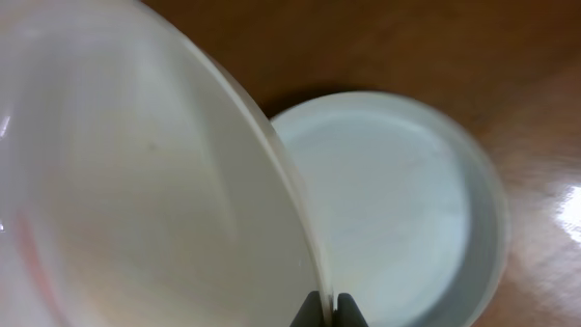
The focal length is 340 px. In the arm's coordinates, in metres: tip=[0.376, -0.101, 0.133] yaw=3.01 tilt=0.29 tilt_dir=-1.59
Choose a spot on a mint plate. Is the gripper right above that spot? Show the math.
Mint plate: at (416, 208)
Where the gripper would land: (336, 208)
Error right in the image: about 0.054 m
Error up in the image: about 0.000 m
Image right, in the arm's axes = (cos(yaw), sin(yaw)) = (cos(3.01), sin(3.01)) = (-0.991, 0.131)
Image up, in the arm's axes = (-sin(yaw), cos(yaw)) = (-0.131, -0.991)
Move = error right * image right + error up * image up = 0.054 * (-0.991, 0.131) + 0.000 * (-0.131, -0.991) = (-0.054, 0.007) m
Target = tip + move = (0.376, -0.101) + (-0.054, 0.007) = (0.322, -0.094) m
Length of the move = sqrt((-0.054)^2 + 0.007^2) = 0.054 m
Lined up (within 0.02 m)? 0.054 >= 0.02, so no
